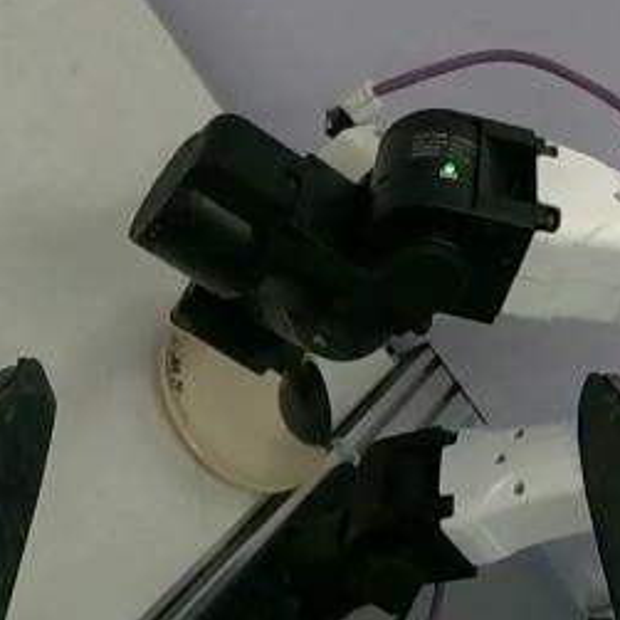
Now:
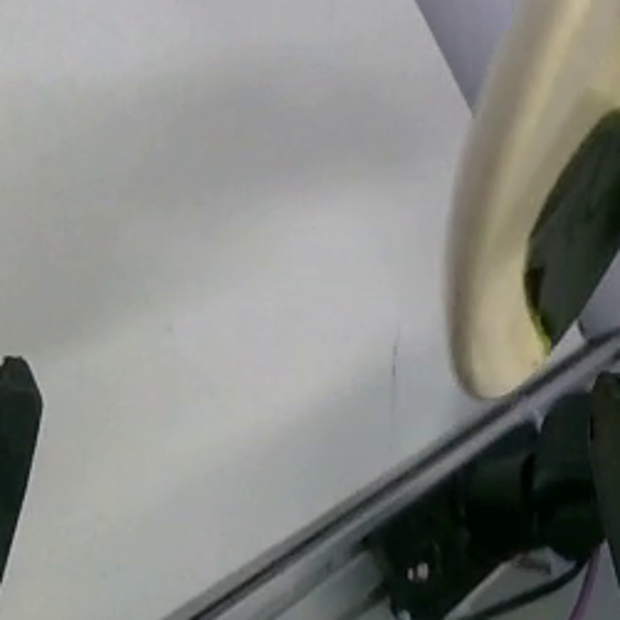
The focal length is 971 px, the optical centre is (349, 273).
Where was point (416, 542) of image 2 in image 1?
out of view
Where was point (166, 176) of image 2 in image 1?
out of view
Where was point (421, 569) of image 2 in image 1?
out of view
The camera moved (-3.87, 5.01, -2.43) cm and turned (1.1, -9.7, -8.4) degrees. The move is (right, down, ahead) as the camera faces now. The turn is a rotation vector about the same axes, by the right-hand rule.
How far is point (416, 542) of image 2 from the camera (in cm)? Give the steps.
Match in image 1: out of view, so can't triangulate
Depth by eye ≈ 60.5 cm
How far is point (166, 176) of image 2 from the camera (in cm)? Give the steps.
Match in image 1: out of view, so can't triangulate
Depth by eye ≈ 60.0 cm
